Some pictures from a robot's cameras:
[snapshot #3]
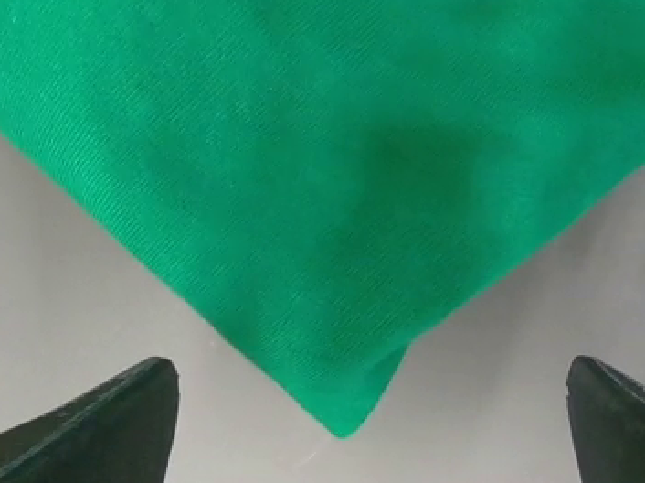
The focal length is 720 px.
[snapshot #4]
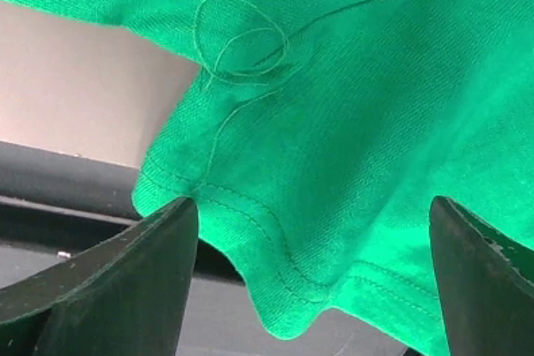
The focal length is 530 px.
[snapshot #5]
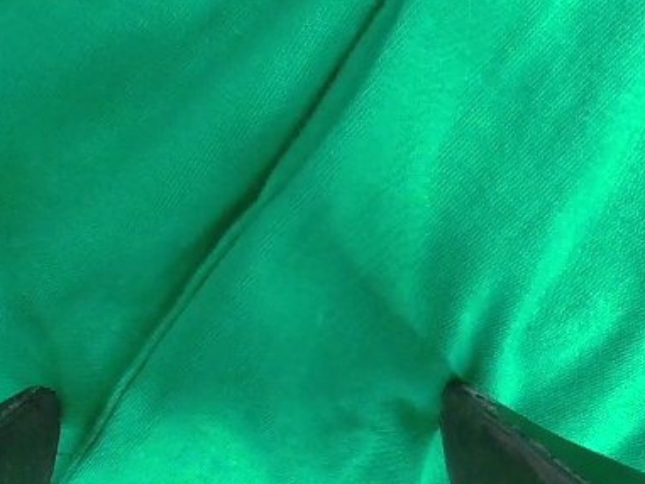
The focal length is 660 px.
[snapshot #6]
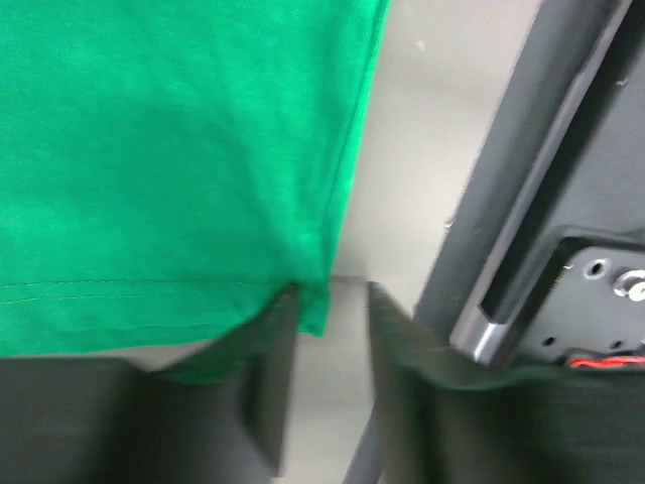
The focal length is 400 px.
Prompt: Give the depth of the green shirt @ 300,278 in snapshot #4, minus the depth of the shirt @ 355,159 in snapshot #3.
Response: 2.4 cm.

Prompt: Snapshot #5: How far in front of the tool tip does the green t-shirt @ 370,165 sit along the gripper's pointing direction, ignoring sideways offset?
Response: 1.9 cm.

